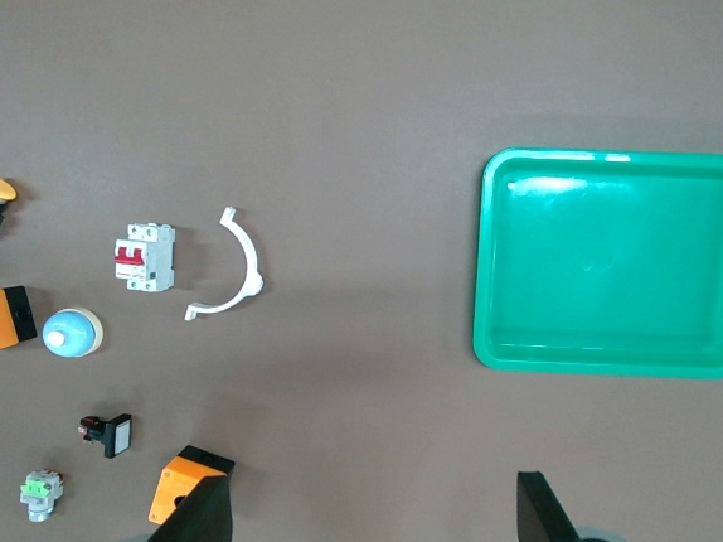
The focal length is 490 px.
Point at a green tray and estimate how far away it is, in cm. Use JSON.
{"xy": [622, 257], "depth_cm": 59.4}
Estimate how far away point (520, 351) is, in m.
0.61
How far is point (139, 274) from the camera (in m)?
0.55
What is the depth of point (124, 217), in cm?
60.6
